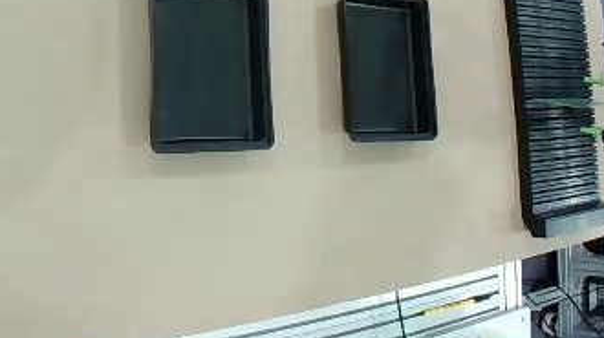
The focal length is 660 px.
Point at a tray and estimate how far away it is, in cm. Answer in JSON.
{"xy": [207, 21], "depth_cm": 71.5}
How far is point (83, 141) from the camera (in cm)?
64.7
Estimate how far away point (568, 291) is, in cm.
217.1
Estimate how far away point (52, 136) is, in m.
0.630
